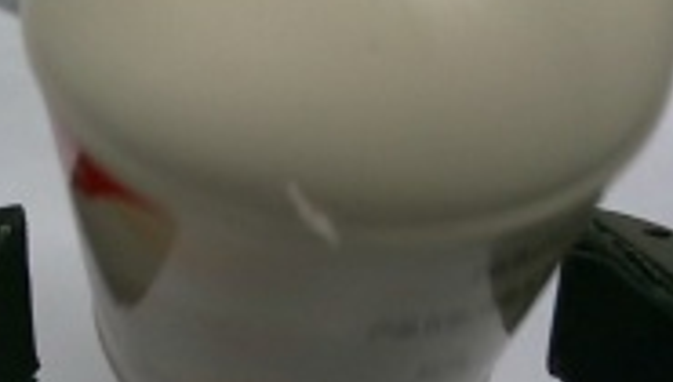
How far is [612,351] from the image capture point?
0.295 feet

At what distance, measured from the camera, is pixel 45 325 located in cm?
22.2

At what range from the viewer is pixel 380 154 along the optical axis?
61 millimetres

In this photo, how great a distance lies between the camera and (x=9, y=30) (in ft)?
0.958

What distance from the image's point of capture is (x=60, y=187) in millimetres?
252

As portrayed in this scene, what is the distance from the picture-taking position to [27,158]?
0.257 meters

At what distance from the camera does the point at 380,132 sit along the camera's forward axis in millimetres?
61
